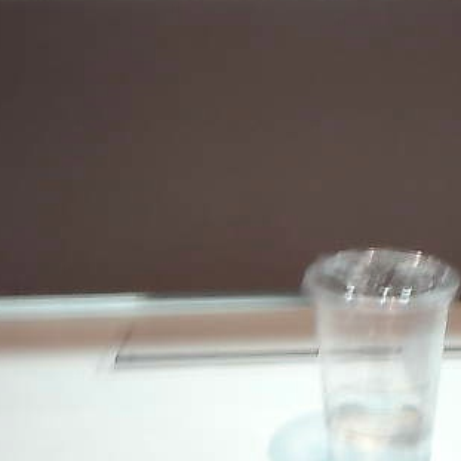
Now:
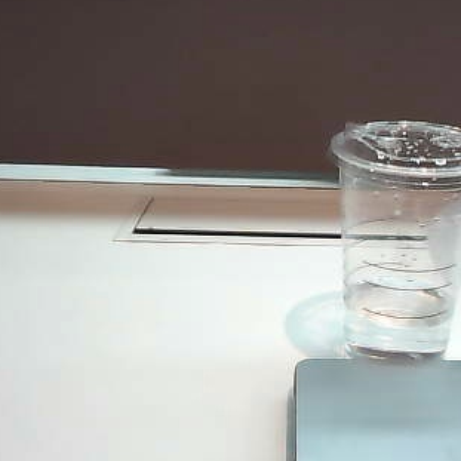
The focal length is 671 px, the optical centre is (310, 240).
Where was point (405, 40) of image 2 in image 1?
[368, 165]
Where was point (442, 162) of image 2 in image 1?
[408, 290]
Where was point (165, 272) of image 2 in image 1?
[146, 402]
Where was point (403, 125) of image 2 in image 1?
[371, 254]
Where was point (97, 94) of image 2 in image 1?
[76, 227]
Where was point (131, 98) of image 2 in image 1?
[110, 230]
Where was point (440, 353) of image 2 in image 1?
out of view
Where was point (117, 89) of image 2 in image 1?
[97, 222]
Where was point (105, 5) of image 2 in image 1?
[85, 146]
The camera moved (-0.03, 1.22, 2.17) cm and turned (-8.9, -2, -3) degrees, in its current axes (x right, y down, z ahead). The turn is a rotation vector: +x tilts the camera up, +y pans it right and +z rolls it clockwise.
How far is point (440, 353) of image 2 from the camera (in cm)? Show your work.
Match in image 1: out of view, so can't triangulate
Estimated depth ≈ 42.2 cm
